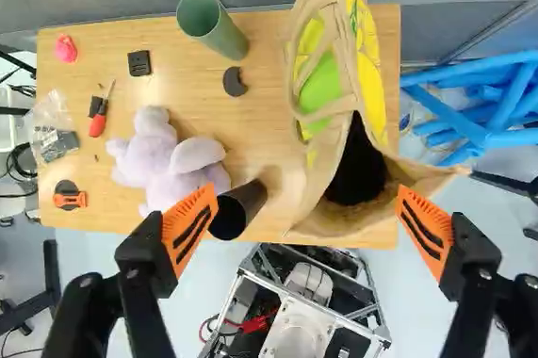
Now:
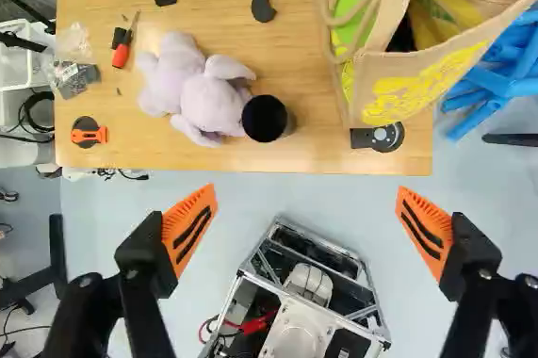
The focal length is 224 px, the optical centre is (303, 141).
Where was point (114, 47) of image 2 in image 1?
[91, 116]
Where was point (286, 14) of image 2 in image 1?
[257, 88]
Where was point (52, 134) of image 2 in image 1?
[37, 184]
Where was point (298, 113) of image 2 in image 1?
[268, 185]
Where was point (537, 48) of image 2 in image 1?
[520, 89]
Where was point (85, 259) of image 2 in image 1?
hidden
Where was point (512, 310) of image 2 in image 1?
on the gripper
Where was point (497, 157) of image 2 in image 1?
[482, 191]
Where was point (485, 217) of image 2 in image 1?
hidden
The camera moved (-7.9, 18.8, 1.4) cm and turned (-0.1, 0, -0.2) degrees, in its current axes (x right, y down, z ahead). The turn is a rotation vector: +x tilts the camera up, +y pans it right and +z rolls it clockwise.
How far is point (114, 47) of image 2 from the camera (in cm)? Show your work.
Match in image 1: (91, 116)
Lens distortion: small
Corrected for the turn = (91, 116) rotated by (0.1, 0, 0.2) degrees = (91, 115)
Shift in y = 115 − 47 = 68 px
Pixels from centre = 115 − 141 = -26 px
Depth = (focal length × move down − pixels from centre × move ahead) / shift = (224 × 18.8 − (-26) × 1.4) / 68 = (4211.2 − (-36.4)) / 68 = 4247.6 / 68 = 62.5 cm
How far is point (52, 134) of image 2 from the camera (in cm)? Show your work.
Match in image 1: (37, 184)
Lens distortion: too large to triangulate
Depth ≈ 85.2 cm
